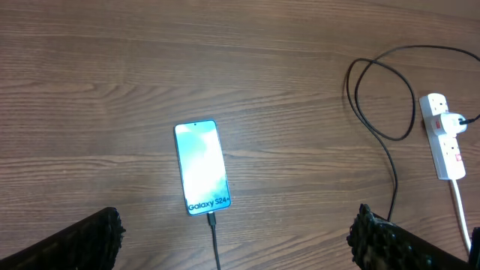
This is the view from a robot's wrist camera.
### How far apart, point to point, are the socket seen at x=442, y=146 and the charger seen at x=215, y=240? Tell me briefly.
~55.5 centimetres

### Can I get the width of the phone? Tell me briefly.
About 7.6 centimetres, judging by the image.

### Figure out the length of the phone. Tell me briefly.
15.5 centimetres, roughly.

